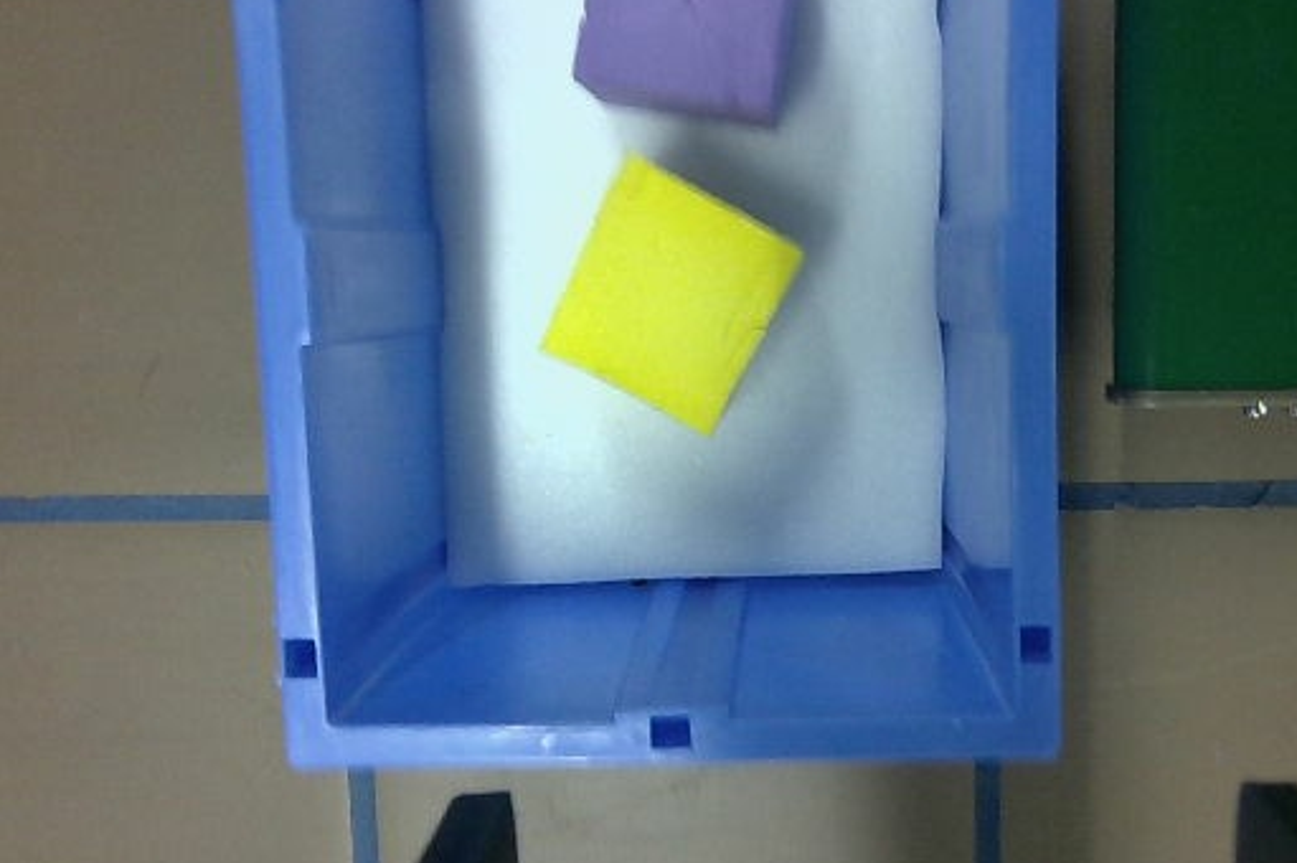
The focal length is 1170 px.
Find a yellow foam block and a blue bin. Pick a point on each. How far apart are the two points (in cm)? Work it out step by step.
Yellow foam block: at (681, 280), depth ~ 33.7 cm
Blue bin: at (409, 671), depth ~ 33.8 cm
Offset across the image ~ 13.7 cm
Depth offset = 33.8 - 33.7 = 0.1 cm
Distance = sqrt(offset across the image**2 + depth offset**2) = sqrt(13.7**2 + 0.1**2) = 13.7 cm
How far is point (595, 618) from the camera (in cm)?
38.2
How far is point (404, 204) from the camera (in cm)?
37.1
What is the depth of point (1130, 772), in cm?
44.4
